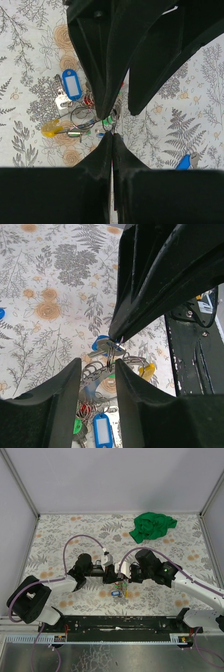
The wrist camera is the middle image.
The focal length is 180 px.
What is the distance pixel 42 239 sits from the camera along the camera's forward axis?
1.446 ft

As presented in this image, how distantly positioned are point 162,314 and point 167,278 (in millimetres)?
27

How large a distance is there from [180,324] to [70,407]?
0.347 meters

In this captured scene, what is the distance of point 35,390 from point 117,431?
7.98 inches

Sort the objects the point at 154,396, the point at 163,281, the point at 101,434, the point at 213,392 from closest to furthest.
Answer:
1. the point at 154,396
2. the point at 163,281
3. the point at 101,434
4. the point at 213,392

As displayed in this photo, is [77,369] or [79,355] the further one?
[79,355]

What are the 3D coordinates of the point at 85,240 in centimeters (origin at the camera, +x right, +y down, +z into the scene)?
(-7.1, -25.2, 47.9)

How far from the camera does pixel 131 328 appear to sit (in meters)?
0.128

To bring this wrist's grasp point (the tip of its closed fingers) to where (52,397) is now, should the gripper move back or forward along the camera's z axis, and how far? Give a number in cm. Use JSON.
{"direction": "back", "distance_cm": 7.9}

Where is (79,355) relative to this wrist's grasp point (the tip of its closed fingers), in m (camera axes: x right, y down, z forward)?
(-0.041, 0.011, 0.147)

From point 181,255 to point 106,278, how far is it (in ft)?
1.153

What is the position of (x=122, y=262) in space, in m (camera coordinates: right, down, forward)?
(0.008, -0.055, 0.136)

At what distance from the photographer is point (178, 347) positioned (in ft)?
1.160

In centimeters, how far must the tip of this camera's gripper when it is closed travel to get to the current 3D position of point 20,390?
15.9

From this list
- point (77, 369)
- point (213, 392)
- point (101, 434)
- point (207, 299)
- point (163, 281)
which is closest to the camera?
point (163, 281)

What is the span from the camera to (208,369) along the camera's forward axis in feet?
1.110

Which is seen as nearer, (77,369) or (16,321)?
(77,369)

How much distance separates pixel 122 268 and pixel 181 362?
251 millimetres

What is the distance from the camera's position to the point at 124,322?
0.124 m

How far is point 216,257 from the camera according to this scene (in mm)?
82

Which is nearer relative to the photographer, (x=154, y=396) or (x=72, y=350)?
(x=154, y=396)

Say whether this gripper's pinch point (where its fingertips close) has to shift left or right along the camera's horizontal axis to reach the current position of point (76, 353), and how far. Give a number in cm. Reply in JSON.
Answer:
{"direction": "left", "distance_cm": 4.6}

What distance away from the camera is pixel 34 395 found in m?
0.073

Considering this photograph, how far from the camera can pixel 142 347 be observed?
0.334m

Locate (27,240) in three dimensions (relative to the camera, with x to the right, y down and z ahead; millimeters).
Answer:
(-203, -232, 426)

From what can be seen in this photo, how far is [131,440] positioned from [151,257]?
100mm

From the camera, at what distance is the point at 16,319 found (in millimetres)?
303
